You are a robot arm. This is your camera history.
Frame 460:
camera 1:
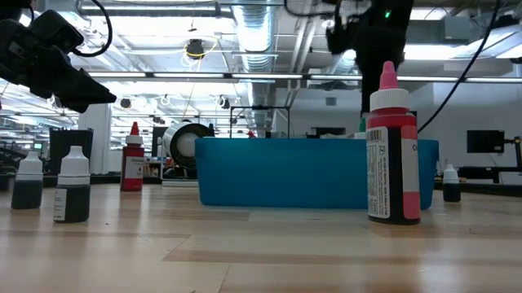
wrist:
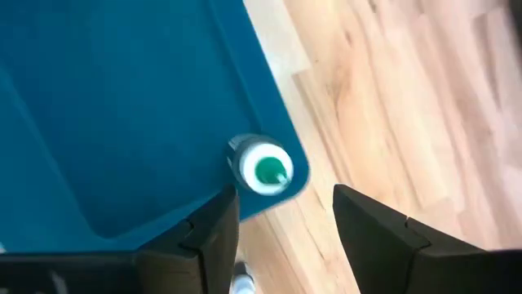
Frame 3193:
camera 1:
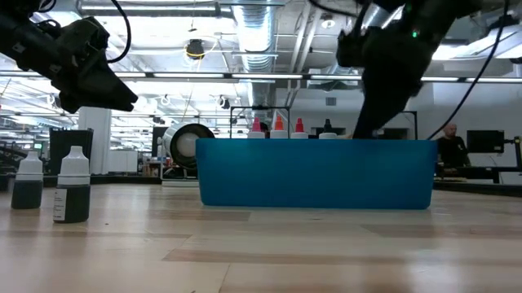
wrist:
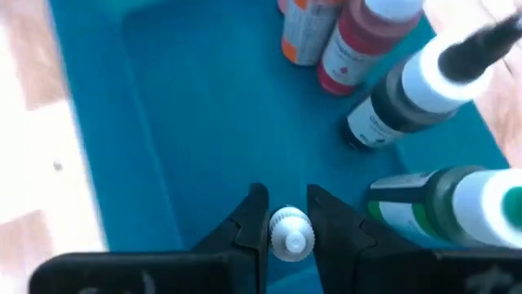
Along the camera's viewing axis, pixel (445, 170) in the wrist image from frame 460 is 28.0 cm out.
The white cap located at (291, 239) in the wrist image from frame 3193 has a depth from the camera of 8.6 cm.
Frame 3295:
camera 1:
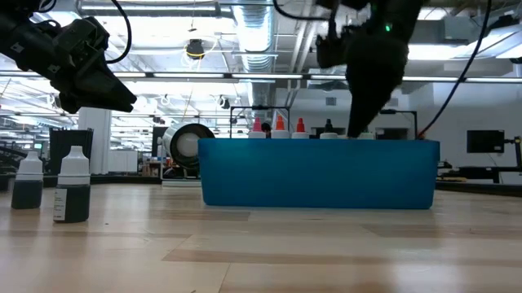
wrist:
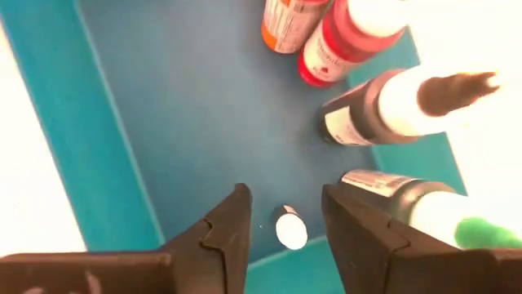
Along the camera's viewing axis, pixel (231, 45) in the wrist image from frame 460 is 22.2 cm out.
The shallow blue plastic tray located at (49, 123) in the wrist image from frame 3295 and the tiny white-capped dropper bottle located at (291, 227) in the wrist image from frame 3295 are 13.5 cm apart.
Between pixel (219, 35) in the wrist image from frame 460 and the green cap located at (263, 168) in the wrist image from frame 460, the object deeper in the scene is pixel (219, 35) in the wrist image from frame 460.
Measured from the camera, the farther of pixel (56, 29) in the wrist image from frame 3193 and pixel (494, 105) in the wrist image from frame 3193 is pixel (494, 105) in the wrist image from frame 3193.
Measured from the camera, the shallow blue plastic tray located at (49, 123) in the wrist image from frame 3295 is 12.1 cm away.
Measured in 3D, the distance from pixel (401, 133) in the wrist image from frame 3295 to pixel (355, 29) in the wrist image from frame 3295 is 4.9 cm.
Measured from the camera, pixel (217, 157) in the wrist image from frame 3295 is 19.1 cm away.
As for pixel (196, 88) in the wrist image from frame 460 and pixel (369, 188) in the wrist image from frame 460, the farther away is pixel (369, 188) in the wrist image from frame 460.
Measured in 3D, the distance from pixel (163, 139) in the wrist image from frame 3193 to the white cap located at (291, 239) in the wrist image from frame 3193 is 14.3 cm.
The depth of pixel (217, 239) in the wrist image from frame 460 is 7.1 cm.
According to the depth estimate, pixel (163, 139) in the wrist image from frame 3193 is 19.7 cm from the camera.
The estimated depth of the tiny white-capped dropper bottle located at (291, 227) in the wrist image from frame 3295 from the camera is 15.7 cm.
